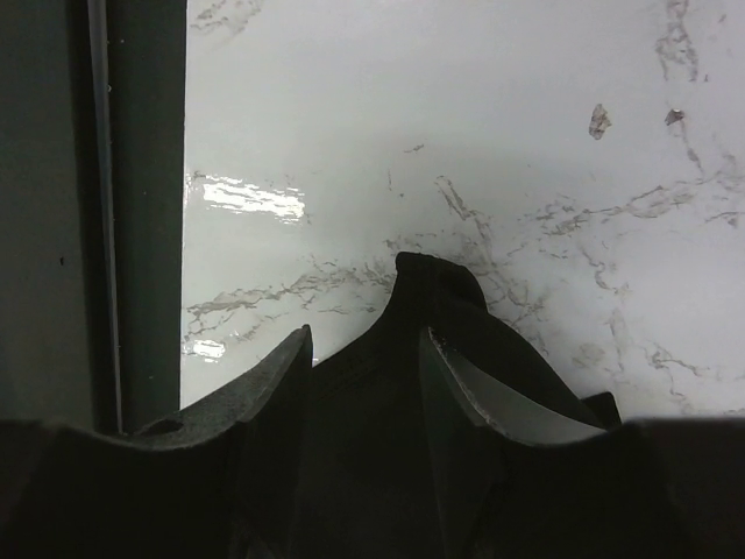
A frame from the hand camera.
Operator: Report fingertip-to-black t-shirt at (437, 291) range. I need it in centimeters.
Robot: Right now, the black t-shirt at (437, 291) is 3.2 cm from the gripper tips.
